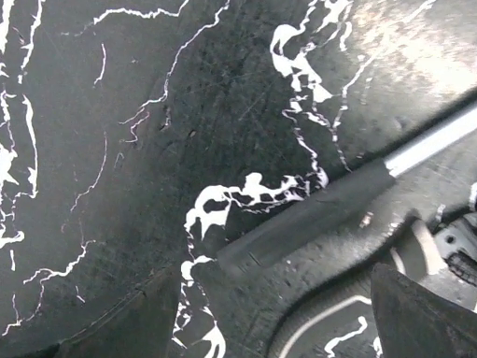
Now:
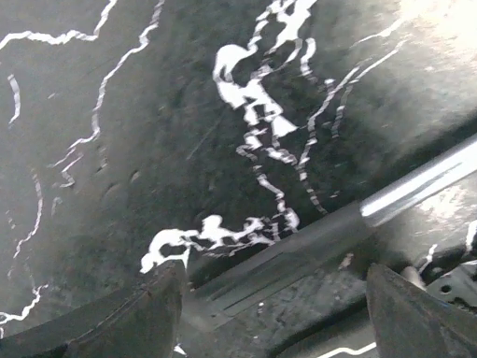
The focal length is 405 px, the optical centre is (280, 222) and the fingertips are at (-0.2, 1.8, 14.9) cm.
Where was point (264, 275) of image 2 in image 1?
[292, 232]
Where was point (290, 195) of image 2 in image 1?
[323, 155]
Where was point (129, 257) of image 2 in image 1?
[175, 212]
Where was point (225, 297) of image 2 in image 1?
[256, 253]
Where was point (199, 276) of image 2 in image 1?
[235, 231]
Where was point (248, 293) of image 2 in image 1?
[277, 249]
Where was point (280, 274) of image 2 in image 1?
[306, 231]
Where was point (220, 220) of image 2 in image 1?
[260, 177]
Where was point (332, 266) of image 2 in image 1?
[353, 222]
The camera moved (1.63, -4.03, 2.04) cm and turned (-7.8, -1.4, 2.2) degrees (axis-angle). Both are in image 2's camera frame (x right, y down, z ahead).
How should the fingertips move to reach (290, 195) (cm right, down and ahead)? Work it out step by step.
Same point in image 1: (323, 155)
Lens distortion: small
Corrected for the turn = (323, 155) rotated by (7.8, 1.4, -2.2) degrees = (331, 95)
Parallax in y = 95 − 195 = -100 px
Pixels from centre = 95 − 222 = -127 px
Depth = (focal length × move down − pixels from centre × move ahead) / parallax = (405 × (-4.03) − (-127) × 2.04) / (-100) = (-1632.15 − (-259.08)) / (-100) = -1373.07 / (-100) = 13.7 cm
Right of the camera = (x − centre x) × depth / focal length = (290 − 280) × 13.7 / 405 = 0.3 cm
Down from the camera = (y − centre y) × depth / focal length = (195 − 222) × 13.7 / 405 = -0.9 cm
Offset = (right, down, depth) − fingertips = (0.3, -0.9, 13.7) − (-0.2, 1.8, 14.9) = (0.5, -2.7, -1.2) cm
Would closing now pinch that exact spot? no
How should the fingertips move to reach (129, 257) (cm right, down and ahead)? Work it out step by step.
Same point in image 1: (175, 212)
Lens distortion: small
Corrected for the turn = (175, 212) rotated by (7.8, 1.4, -2.2) degrees = (183, 160)
Parallax in y = 160 − 257 = -97 px
Pixels from centre = 160 − 222 = -62 px
Depth = (focal length × move down − pixels from centre × move ahead) / parallax = (405 × (-4.03) − (-62) × 2.04) / (-97) = (-1632.15 − (-126.48)) / (-97) = -1505.67 / (-97) = 15.5 cm
Right of the camera = (x − centre x) × depth / focal length = (129 − 280) × 15.5 / 405 = -5.8 cm
Down from the camera = (y − centre y) × depth / focal length = (257 − 222) × 15.5 / 405 = 1.3 cm
Offset = (right, down, depth) − fingertips = (-5.8, 1.3, 15.5) − (-0.2, 1.8, 14.9) = (-5.6, -0.5, 0.6) cm
Would closing now pinch that exact spot? no
